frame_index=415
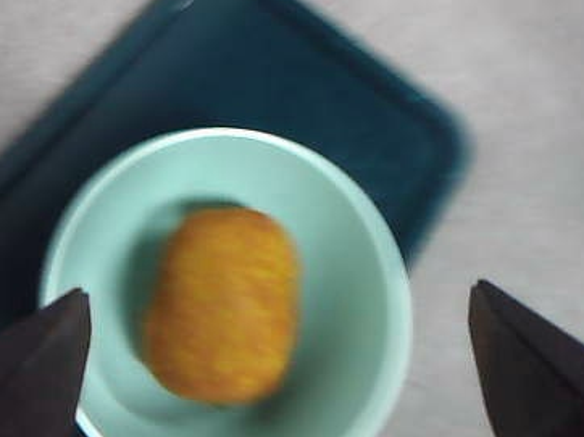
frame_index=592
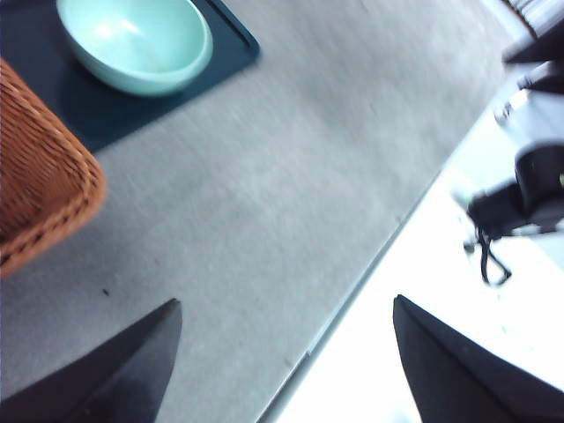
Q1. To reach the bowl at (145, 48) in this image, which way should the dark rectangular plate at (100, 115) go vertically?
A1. up

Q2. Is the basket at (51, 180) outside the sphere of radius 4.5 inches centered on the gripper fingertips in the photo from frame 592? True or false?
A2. true

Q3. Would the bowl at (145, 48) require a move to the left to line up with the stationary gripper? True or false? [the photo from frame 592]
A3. false

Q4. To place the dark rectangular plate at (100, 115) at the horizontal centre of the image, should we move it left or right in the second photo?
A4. right

